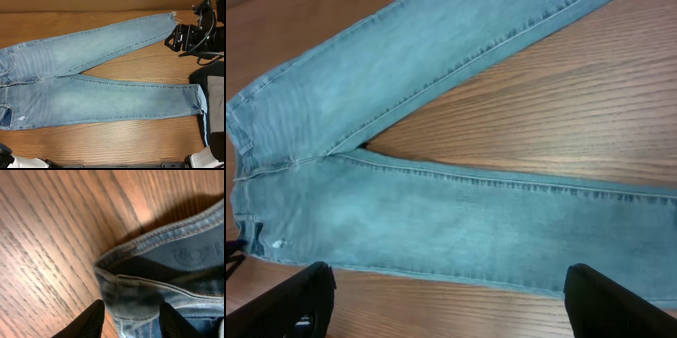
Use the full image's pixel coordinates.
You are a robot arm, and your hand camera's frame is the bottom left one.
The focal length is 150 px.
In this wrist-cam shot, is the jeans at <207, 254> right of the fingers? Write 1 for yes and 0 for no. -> 1
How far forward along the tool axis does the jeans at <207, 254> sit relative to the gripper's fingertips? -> approximately 1.0 inches
